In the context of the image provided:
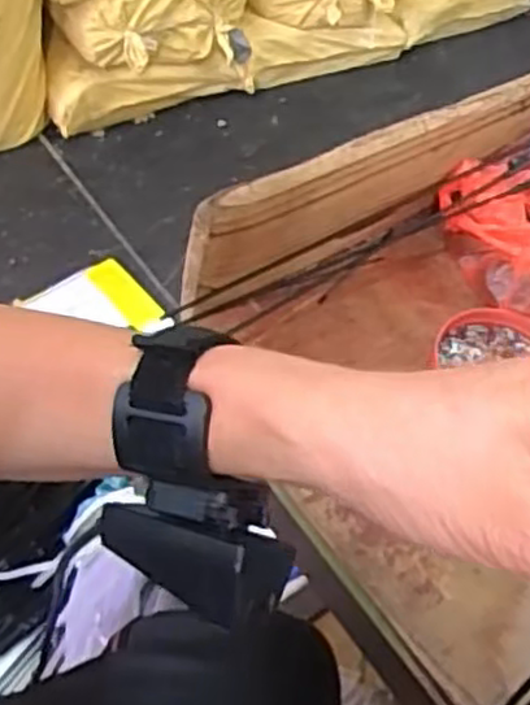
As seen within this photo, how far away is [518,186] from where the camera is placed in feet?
1.805

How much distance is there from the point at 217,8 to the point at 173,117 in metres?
0.263

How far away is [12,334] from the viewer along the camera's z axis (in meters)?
0.316

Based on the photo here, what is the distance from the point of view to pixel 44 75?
5.625 feet

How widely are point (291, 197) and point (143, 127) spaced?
144.5cm

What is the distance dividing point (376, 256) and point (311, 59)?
5.065 feet

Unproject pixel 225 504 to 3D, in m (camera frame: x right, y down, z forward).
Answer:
(-0.014, 0.052, 0.304)

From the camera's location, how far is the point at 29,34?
1.556 m

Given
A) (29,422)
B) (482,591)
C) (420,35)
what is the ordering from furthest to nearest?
(420,35)
(482,591)
(29,422)

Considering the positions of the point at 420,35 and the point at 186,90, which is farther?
the point at 420,35

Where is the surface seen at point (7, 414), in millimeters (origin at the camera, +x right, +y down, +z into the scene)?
(-91, 22, 306)

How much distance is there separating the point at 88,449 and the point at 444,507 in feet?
0.418

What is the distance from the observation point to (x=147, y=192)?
1.740m

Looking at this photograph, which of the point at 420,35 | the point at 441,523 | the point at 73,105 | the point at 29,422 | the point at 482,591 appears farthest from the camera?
the point at 420,35

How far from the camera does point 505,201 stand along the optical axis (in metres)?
0.536

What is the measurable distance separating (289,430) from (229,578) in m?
0.063

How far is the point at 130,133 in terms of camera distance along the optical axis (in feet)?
5.976

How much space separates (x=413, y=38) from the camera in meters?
2.113

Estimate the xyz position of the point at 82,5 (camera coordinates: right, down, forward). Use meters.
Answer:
(-0.356, -0.673, 1.596)

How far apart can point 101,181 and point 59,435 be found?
4.962 ft

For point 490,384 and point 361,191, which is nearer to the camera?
point 490,384

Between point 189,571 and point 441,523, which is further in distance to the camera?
point 189,571

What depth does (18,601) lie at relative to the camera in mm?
1142
